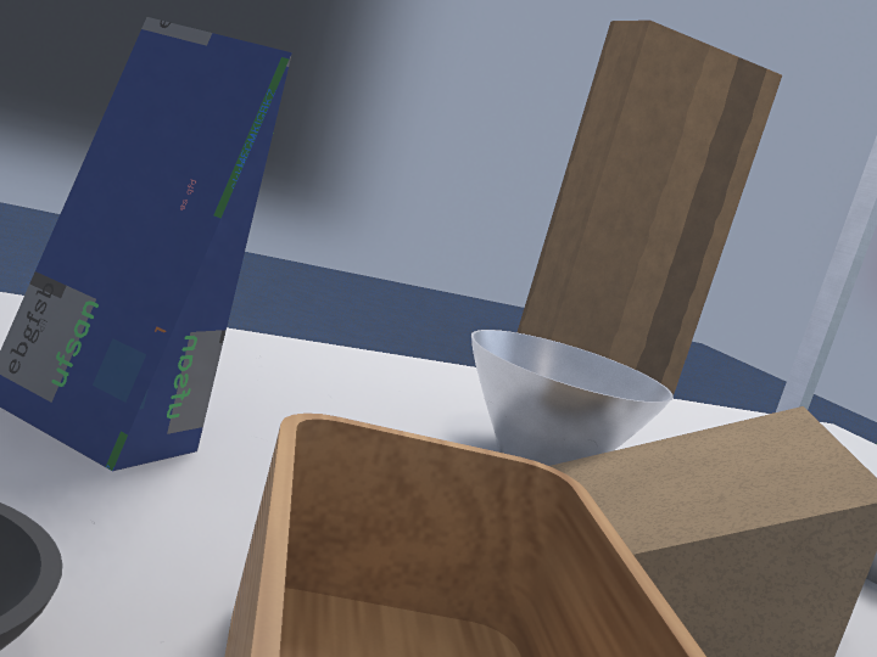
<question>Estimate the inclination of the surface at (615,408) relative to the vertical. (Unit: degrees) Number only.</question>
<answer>24</answer>
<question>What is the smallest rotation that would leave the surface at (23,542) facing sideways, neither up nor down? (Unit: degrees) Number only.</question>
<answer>18</answer>
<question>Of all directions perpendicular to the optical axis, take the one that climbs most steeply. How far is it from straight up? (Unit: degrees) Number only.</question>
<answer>11</answer>
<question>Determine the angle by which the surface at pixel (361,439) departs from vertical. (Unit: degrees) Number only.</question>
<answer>0</answer>
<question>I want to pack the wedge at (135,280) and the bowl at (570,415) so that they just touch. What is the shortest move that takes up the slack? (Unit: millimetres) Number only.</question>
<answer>145</answer>
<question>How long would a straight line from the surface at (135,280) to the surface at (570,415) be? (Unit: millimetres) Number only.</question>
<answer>218</answer>
